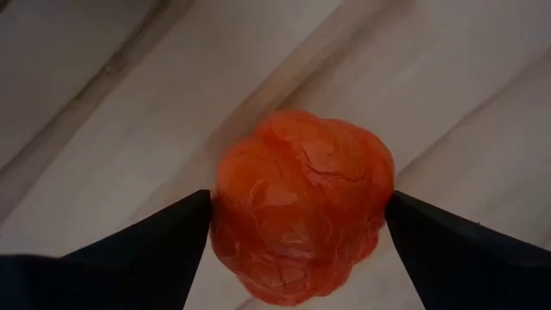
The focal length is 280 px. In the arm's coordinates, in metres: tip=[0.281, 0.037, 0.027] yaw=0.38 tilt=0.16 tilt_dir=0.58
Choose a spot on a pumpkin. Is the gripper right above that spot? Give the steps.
Pumpkin: at (301, 216)
Where the gripper would land: (303, 206)
Gap right in the image ≈ -0.007 m
Gap up in the image ≈ 0.008 m, ignoring height (the point only appears below the landing spot because of the viewpoint)
Image right, in the arm's axes = (cos(yaw), sin(yaw)) = (cos(0.38), sin(0.38)) = (0.929, 0.371)
Image up, in the arm's axes = (-sin(yaw), cos(yaw)) = (-0.371, 0.929)
Move = gap right × image right + gap up × image up = -0.007 × (0.929, 0.371) + 0.008 × (-0.371, 0.929) = (-0.009, 0.005) m
New position = tip + move = (0.281, 0.037) + (-0.009, 0.005) = (0.272, 0.042) m
Distance to move = √((-0.009)² + 0.005²) = 0.010 m
Lined up (within 0.02 m)? 0.010 < 0.02, so yes
